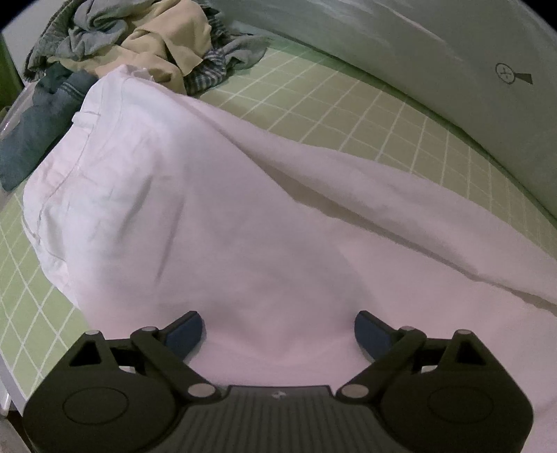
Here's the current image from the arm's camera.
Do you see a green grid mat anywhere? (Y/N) Y
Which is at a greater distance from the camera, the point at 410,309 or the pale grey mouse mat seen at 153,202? This image doesn't seem to have a pale grey mouse mat in it.
